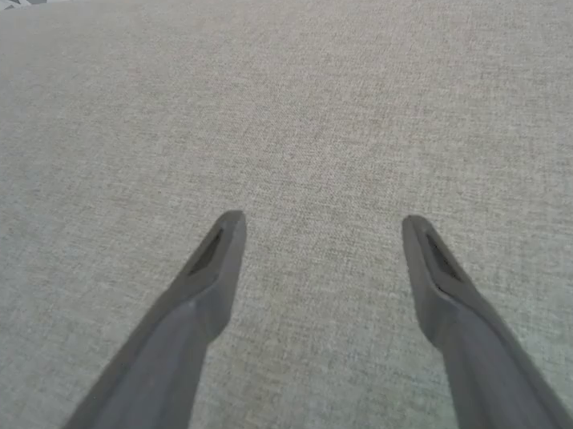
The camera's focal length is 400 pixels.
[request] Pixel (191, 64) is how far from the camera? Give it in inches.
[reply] 9.1
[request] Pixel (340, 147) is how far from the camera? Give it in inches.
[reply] 6.3
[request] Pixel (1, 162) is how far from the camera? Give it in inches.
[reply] 8.5
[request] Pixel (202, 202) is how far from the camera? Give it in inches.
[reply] 6.3
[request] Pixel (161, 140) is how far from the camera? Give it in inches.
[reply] 7.6
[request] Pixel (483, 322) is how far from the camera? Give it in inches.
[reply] 2.9
